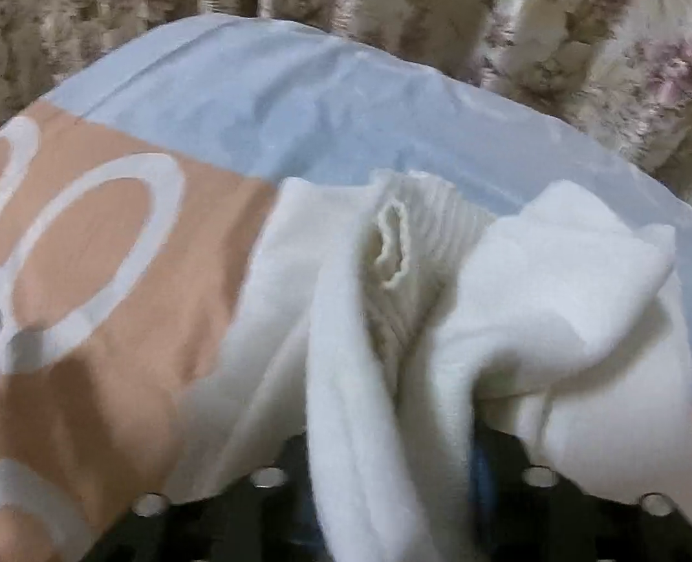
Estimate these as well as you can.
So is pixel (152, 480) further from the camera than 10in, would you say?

no

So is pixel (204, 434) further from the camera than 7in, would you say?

no

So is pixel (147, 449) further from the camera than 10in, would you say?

no

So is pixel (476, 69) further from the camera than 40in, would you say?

no

